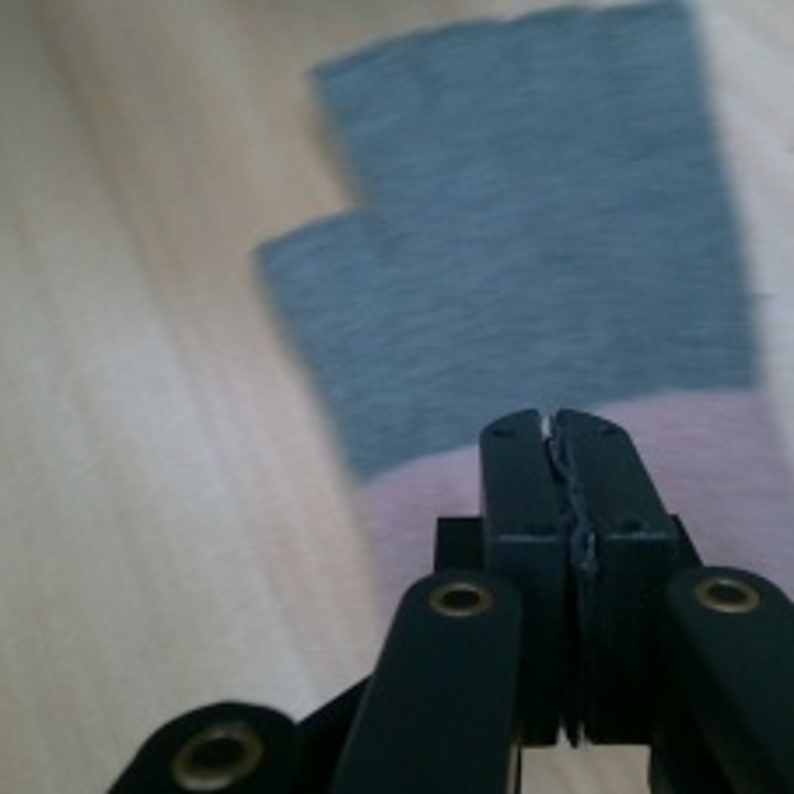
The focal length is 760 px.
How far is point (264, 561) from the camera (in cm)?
16.5
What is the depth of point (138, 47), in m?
0.205
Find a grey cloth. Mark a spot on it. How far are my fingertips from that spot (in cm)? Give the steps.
Where the fingertips would meet: pixel (545, 463), depth ≈ 11.2 cm
Grey cloth: pixel (526, 285), depth ≈ 17.3 cm
Forward = object depth − fingertip depth = 17.3 − 11.2 = 6.1 cm
Right of the fingertips ≈ 0.1 cm
Down from the fingertips ≈ -3.7 cm
Total distance = √(forward² + right² + down²) = √(6.1² + 0.1² + (-3.7)²) = 7.1 cm
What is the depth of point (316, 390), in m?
0.173
